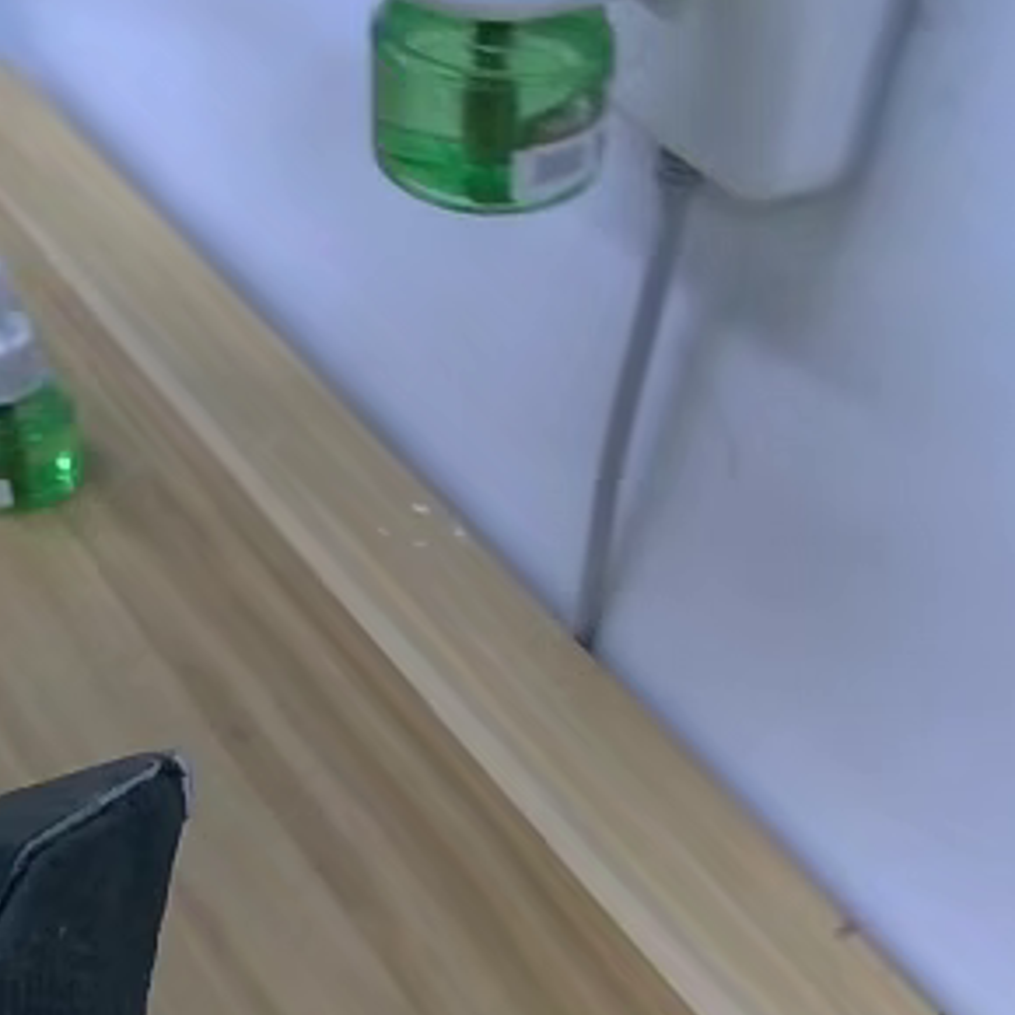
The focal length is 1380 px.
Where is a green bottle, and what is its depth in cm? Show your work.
Location: (5, 421)
Edges: (8, 281), (8, 509)
Size in the image = 509 - 281 = 228 px
Real size ≈ 7.3 cm
Depth = focal length × real size / size in the image = 1380 × 7.3 / 228 = 44.2 cm
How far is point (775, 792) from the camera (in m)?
0.411
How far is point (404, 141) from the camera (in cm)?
24.0
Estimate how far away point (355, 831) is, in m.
0.378
